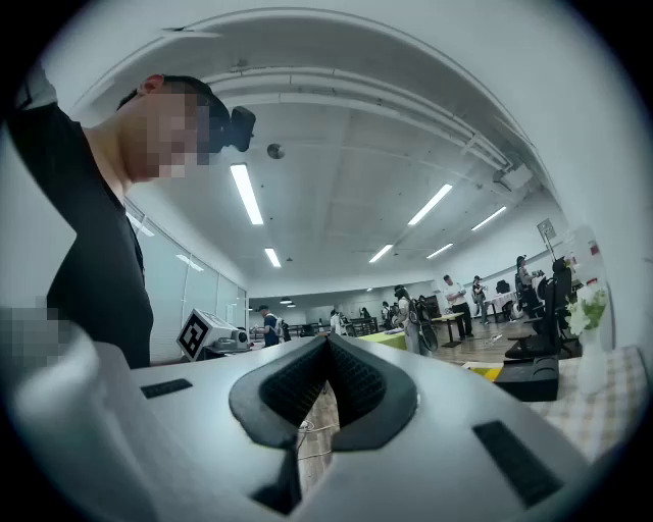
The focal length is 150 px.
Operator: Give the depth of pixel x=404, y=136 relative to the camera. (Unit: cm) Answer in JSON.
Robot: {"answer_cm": 197.5}
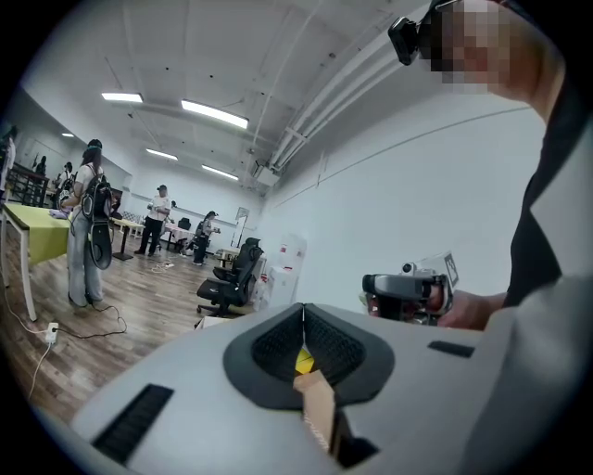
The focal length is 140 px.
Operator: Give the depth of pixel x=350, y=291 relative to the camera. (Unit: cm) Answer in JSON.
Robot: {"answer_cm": 102.6}
